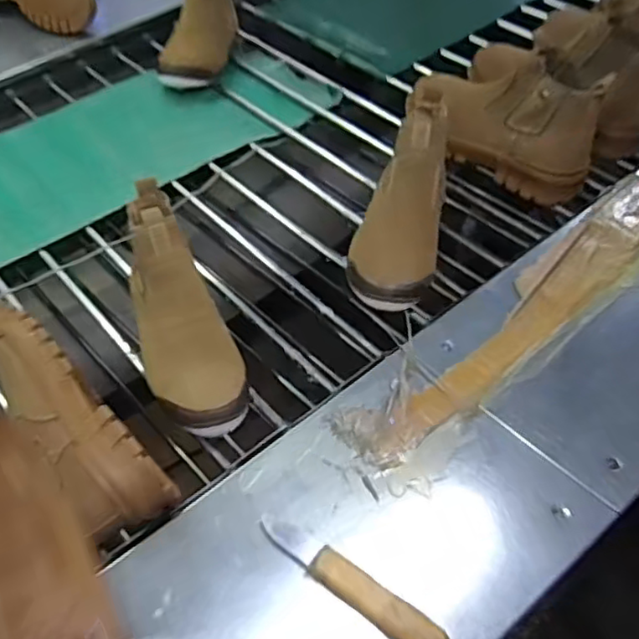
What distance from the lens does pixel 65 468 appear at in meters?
0.52

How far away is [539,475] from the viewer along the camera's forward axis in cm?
59.2

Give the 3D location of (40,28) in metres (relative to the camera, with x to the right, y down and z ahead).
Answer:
(-0.511, -0.523, 1.120)

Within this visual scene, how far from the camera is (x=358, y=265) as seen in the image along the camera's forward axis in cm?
75.1

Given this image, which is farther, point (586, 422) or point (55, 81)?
point (55, 81)

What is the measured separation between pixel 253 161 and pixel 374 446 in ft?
1.69

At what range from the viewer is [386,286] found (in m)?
0.72

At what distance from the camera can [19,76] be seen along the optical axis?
1.04 meters

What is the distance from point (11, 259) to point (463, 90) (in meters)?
0.64

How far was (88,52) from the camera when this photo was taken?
1.11 metres

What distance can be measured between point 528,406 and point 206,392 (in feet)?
0.98

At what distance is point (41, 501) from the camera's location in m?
0.44

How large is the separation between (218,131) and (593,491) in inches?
27.06

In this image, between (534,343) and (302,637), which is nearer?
(302,637)

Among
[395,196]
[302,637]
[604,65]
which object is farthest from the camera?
[604,65]

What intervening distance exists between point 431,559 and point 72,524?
11.31 inches

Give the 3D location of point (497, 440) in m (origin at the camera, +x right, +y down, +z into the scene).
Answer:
(0.153, 0.112, 0.613)

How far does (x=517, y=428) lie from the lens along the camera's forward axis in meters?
0.62

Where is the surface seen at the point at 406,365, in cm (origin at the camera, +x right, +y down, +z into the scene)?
(7.9, 4.8, 66.0)

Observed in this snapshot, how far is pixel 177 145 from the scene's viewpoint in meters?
0.93

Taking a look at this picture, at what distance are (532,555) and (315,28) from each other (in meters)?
1.00

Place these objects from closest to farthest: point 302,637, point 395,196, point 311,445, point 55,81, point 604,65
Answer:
point 302,637, point 311,445, point 395,196, point 604,65, point 55,81

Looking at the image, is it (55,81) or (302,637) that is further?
(55,81)
